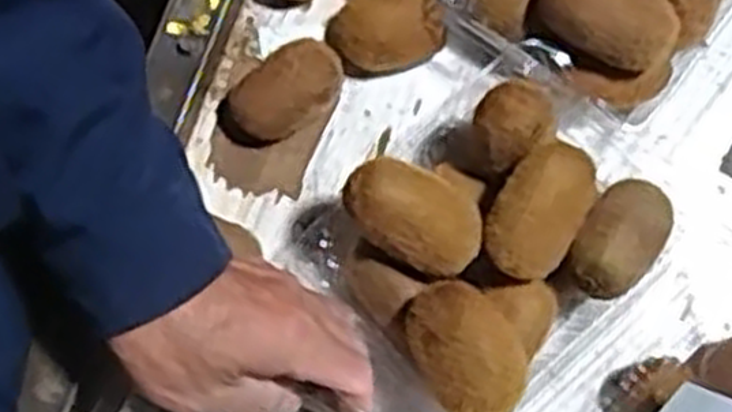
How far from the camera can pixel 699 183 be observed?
55.9 centimetres

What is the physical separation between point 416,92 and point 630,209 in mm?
139

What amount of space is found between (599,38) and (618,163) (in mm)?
88

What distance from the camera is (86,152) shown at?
16.60 inches

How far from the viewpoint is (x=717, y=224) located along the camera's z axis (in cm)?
55.2

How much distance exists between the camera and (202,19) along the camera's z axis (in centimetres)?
55.1

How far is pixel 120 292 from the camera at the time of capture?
43.5cm

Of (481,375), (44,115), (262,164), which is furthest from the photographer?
(262,164)

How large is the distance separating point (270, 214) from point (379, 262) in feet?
0.259

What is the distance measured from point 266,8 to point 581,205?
0.210 metres

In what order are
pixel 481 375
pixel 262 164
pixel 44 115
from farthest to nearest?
pixel 262 164
pixel 481 375
pixel 44 115

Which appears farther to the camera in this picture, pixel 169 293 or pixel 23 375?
pixel 23 375

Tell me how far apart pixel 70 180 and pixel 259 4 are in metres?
0.200

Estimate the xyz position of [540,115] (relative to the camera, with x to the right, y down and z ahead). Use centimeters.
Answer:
(8.2, -4.3, 49.3)

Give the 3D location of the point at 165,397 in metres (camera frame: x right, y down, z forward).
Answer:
(-0.085, 0.081, 0.449)

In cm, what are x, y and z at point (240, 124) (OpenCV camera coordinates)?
(-6.6, -4.2, 55.4)

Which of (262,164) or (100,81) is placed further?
(262,164)

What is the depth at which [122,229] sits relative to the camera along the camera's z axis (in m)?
0.432

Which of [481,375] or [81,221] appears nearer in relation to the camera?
[81,221]

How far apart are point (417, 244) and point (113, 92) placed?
0.498 ft

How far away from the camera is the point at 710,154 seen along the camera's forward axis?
56.0 centimetres

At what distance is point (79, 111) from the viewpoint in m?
0.421

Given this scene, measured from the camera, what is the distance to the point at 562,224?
48.4 cm
